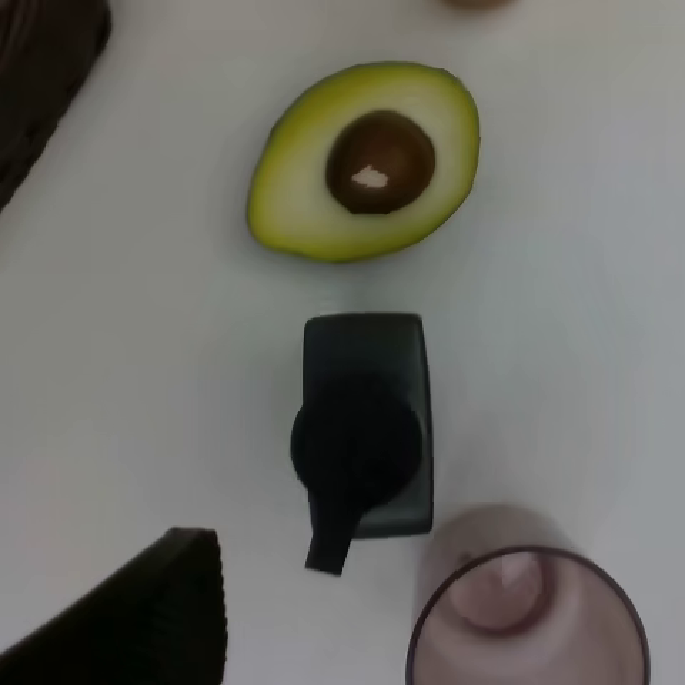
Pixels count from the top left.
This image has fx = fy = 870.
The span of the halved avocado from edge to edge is 7.5 centimetres.
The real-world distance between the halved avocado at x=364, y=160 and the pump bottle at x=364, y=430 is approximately 12.1 centimetres.
